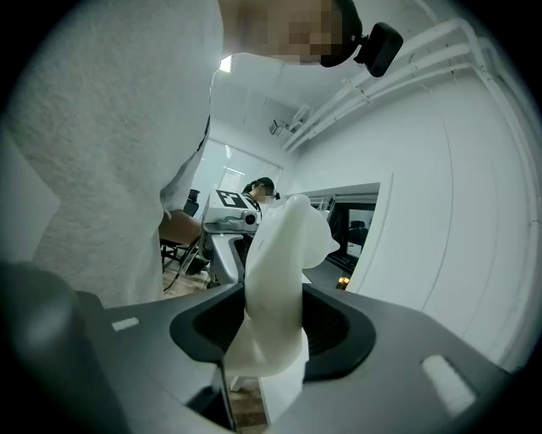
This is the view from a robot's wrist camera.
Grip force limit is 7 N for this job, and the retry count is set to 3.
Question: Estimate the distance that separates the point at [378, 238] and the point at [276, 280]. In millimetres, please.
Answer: 1032 millimeters

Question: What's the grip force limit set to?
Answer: The grip force limit is 7 N.

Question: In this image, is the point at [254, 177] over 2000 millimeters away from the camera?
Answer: yes

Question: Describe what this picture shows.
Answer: A fisheye view from a gripper with black jaws around a soft-looking white item, with a person in a light top close by, someone else in the background, and white walls and pipes around the room.

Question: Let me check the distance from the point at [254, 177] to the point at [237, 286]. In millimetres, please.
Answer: 2777 millimeters

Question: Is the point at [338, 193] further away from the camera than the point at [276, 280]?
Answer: yes

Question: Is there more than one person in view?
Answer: Yes, there's one close to the camera and at least one more in the background.

